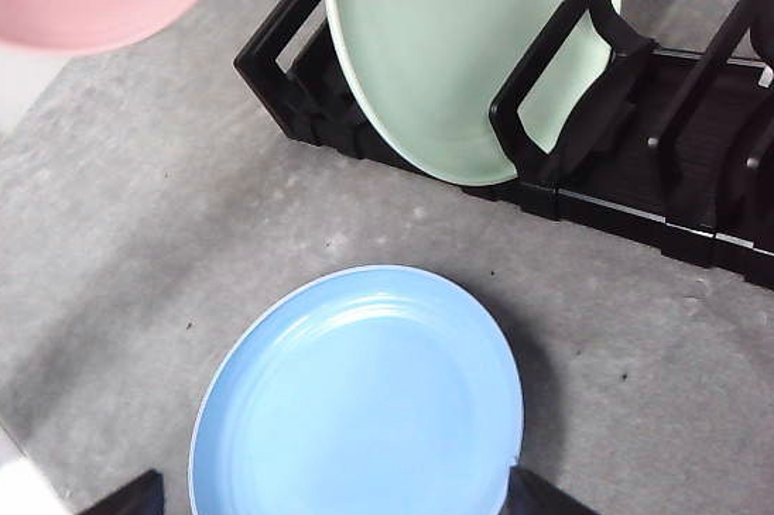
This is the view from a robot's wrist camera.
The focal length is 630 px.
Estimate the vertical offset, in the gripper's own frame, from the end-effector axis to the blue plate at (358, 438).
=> down by 11.0 centimeters
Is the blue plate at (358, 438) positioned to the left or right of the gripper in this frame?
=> right
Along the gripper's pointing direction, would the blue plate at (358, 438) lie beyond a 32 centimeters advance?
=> nope
